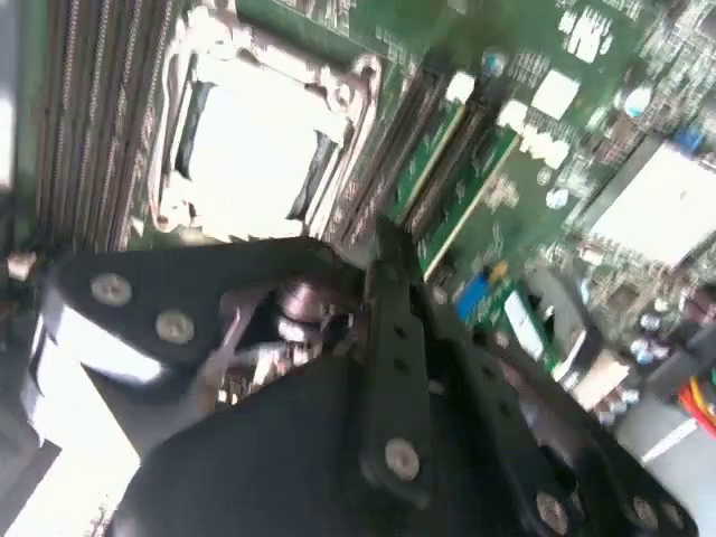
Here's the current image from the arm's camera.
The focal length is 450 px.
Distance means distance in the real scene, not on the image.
the point at (283, 480) / the point at (286, 327) distance - 2.1 inches
direct distance the point at (345, 237)–the point at (445, 148) - 2.3 inches
the point at (141, 229) observed depth - 7.8 inches
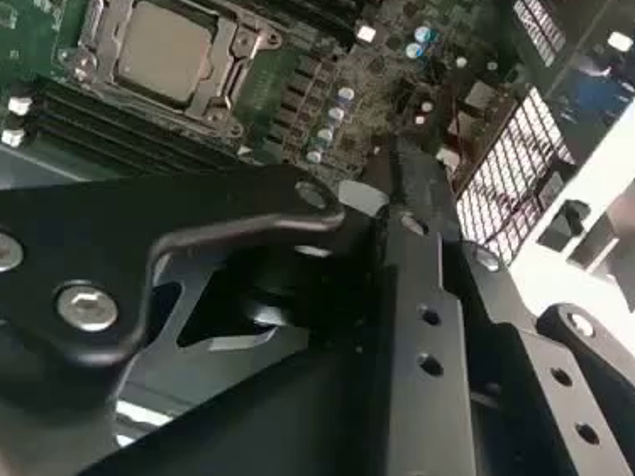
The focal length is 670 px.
the point at (439, 66) / the point at (271, 298) distance - 9.9 inches
direct distance the point at (207, 183)–the point at (591, 38) - 6.5 inches
the point at (271, 298) observed depth - 4.5 inches
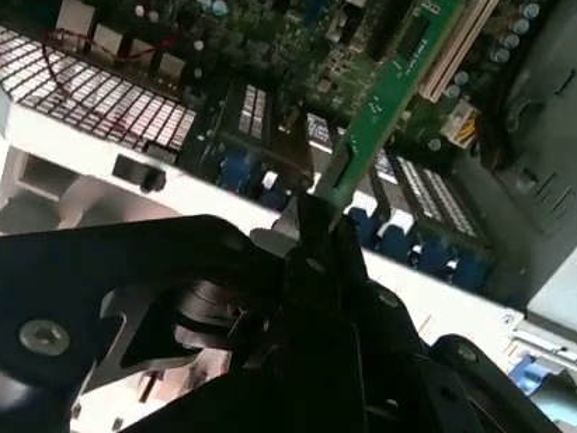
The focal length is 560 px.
the point at (295, 59) / the point at (54, 104) distance - 6.5 inches
direct distance the point at (417, 59)–the point at (277, 160) - 4.3 inches
the point at (295, 59) observed depth - 13.4 inches
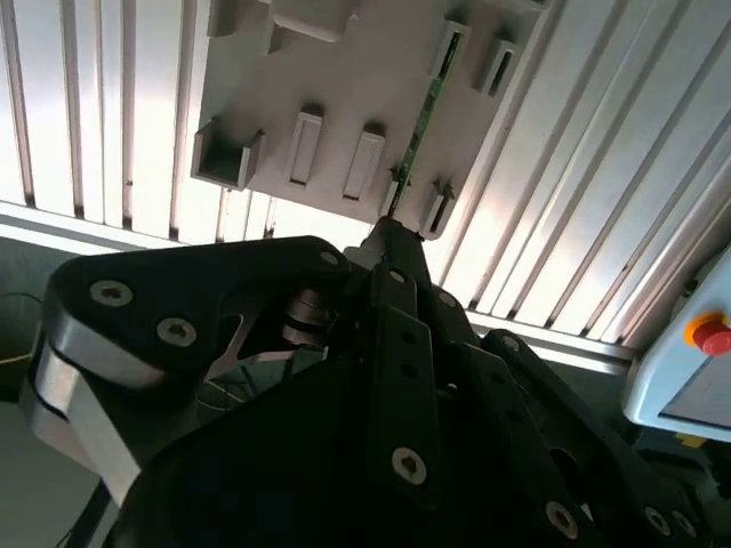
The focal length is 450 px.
the point at (668, 341) / the point at (601, 290) distance - 2.8 inches
direct distance the point at (730, 357)–the point at (257, 346) - 19.1 inches
the point at (279, 348) observed depth - 4.5 inches
